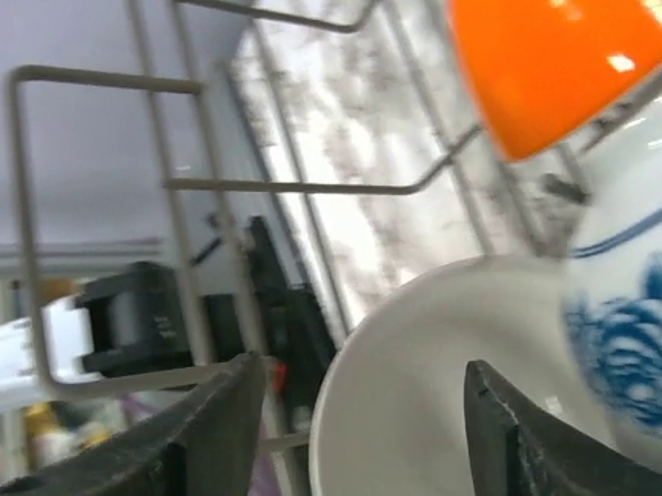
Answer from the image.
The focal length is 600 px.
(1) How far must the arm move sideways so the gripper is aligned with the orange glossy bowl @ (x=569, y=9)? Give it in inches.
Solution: Best guess: 1.6 inches to the right.
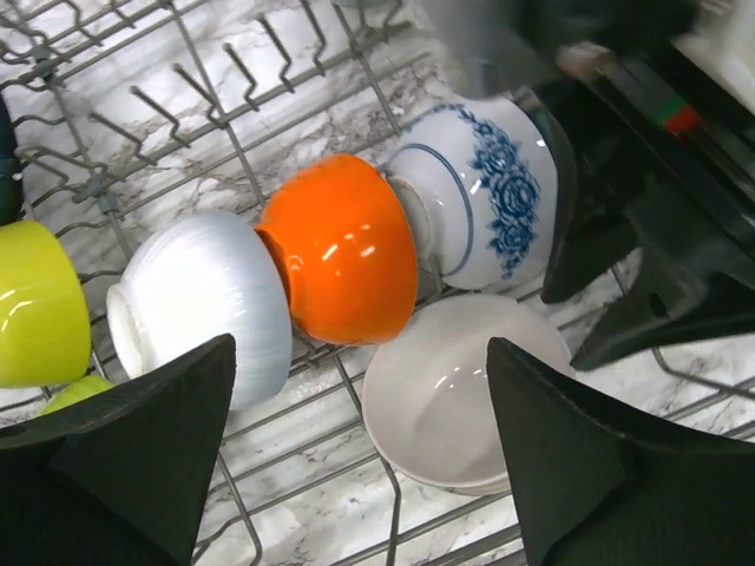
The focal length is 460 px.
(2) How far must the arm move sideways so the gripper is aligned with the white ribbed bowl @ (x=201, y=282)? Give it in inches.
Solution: Best guess: 3.2 inches to the left.
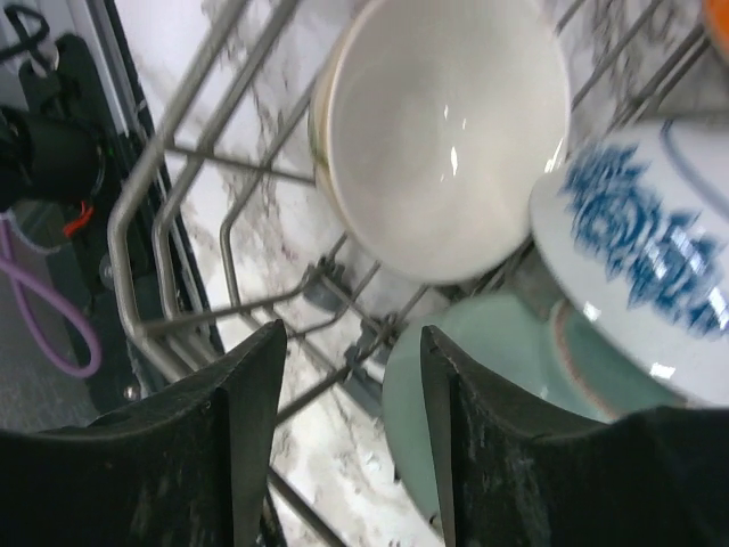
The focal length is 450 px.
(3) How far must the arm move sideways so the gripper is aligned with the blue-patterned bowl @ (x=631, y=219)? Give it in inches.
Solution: Best guess: 3.3 inches to the right.
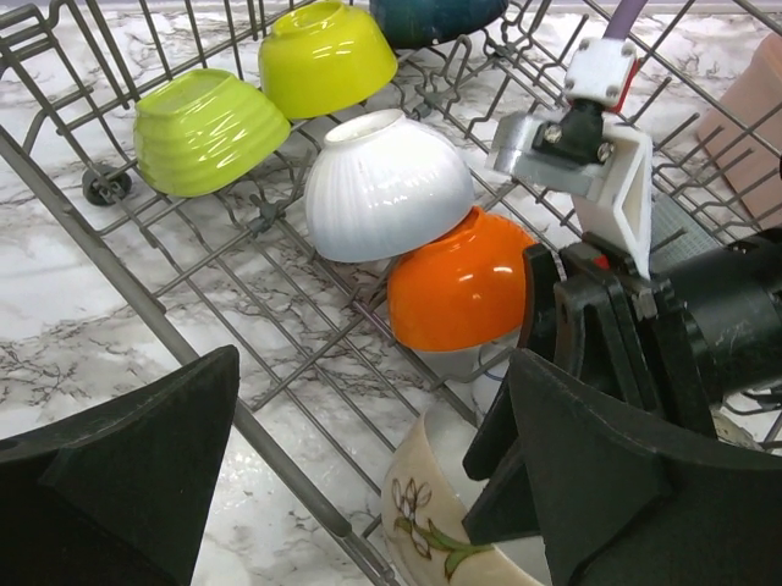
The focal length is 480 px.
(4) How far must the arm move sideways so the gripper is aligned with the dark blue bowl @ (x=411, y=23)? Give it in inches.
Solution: Best guess: 0.8 inches to the right.
